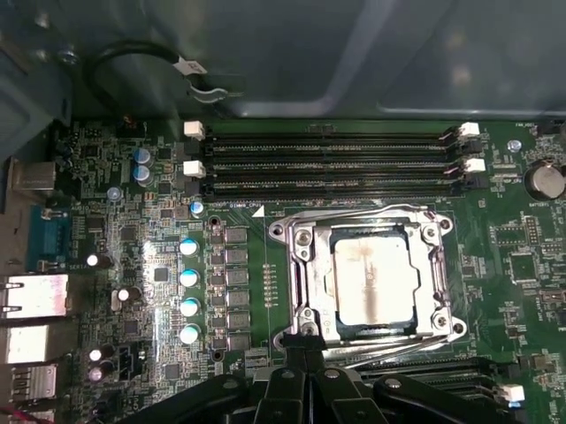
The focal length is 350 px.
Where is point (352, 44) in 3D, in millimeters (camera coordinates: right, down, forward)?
(29, -71, 145)

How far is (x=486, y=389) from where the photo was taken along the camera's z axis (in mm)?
176

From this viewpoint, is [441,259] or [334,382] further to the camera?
[441,259]

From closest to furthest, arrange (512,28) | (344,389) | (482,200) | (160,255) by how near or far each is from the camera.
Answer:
(344,389) < (512,28) < (160,255) < (482,200)

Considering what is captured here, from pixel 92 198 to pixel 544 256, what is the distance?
255mm

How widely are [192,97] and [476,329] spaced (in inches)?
7.67

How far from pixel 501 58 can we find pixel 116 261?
206 millimetres

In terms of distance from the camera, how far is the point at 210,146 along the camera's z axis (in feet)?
0.58

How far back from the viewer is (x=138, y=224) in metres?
0.18

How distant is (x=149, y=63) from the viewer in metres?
0.15

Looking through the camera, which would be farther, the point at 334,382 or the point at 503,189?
the point at 503,189

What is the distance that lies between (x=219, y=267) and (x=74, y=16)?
0.392 ft

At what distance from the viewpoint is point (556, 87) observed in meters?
0.18

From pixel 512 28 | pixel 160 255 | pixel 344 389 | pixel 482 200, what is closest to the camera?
pixel 344 389

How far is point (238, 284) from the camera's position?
0.18 metres

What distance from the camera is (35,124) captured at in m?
0.13

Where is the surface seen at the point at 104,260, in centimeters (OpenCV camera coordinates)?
(-8.7, 2.1, 16.9)

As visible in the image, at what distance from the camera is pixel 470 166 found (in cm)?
18.8

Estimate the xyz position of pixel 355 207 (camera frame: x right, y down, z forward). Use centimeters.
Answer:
(4.0, -0.5, 19.3)

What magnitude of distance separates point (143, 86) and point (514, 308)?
0.23 m

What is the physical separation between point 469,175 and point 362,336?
0.344 ft

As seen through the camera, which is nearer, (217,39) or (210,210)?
(217,39)

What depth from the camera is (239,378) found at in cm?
10.7
